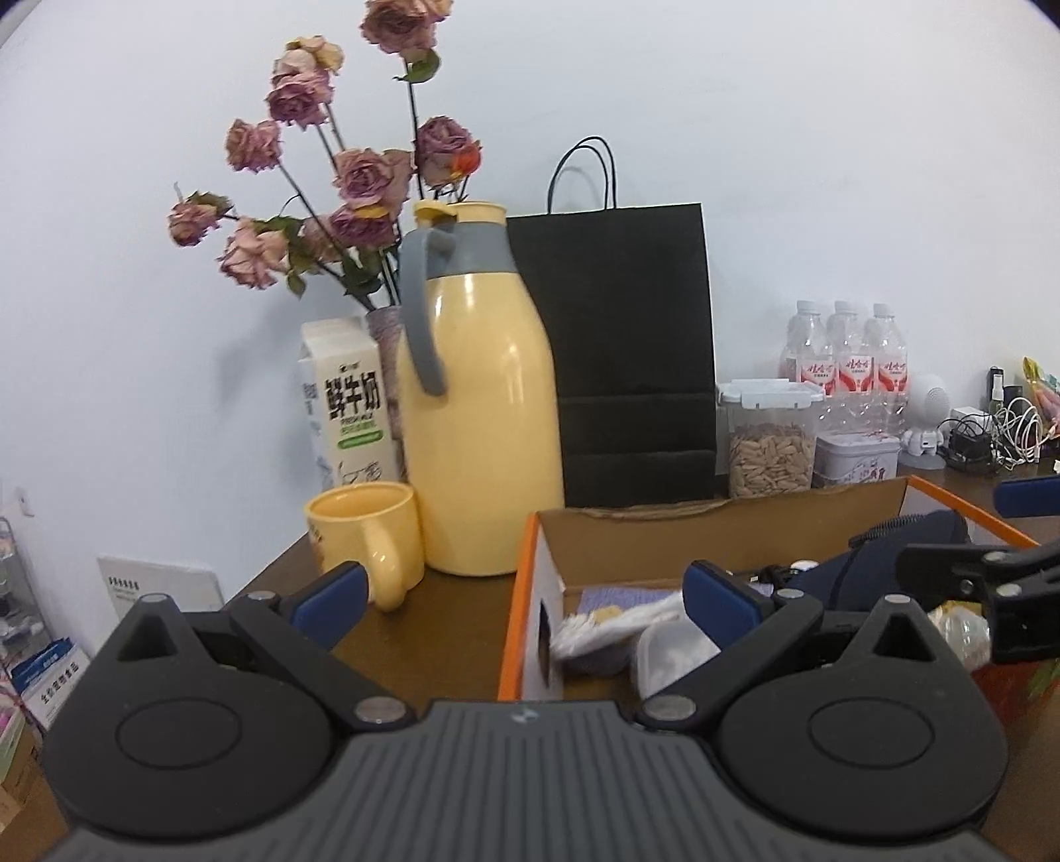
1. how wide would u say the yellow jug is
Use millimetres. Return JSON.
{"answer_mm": 131}
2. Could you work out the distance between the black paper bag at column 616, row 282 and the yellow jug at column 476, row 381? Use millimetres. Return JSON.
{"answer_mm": 211}
